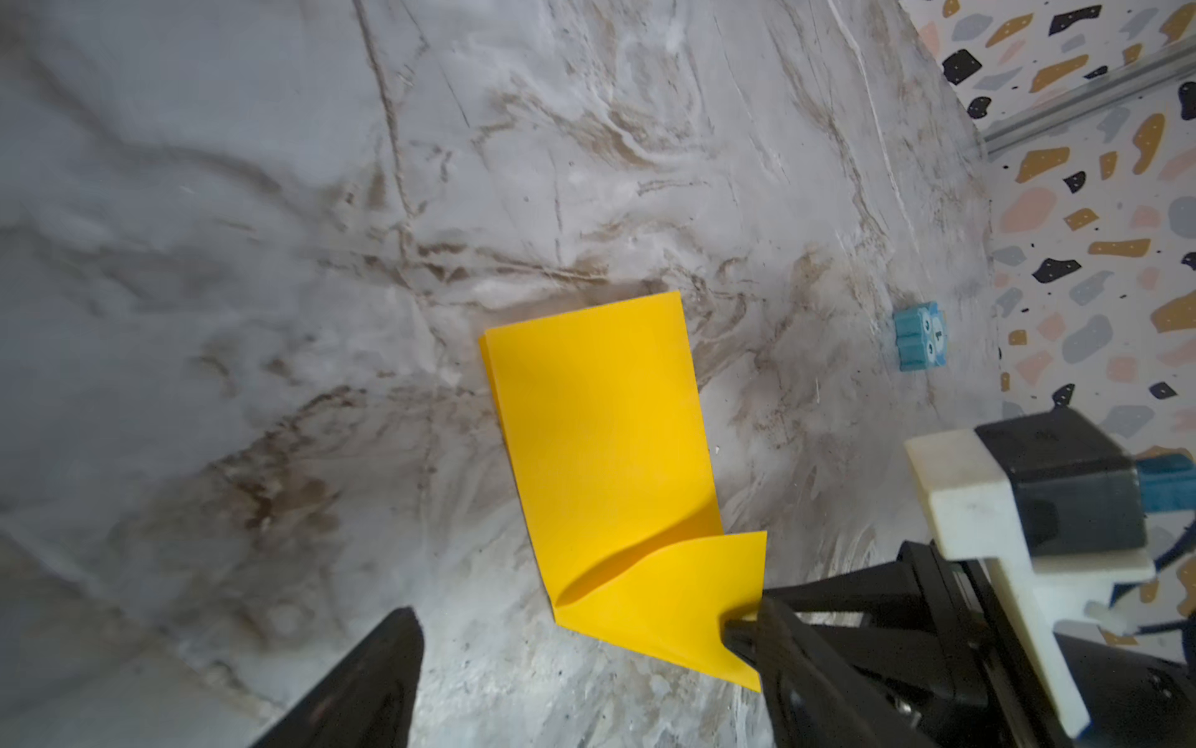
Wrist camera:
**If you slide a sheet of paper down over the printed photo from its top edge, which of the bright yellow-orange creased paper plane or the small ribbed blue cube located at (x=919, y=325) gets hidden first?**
the small ribbed blue cube

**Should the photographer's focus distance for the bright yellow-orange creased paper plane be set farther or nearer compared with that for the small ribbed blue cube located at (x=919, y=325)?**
nearer

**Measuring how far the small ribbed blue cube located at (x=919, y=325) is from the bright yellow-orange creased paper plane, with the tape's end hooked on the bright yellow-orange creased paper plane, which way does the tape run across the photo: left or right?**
right

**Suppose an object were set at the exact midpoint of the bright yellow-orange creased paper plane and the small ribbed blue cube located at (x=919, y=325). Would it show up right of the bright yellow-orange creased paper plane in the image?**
yes

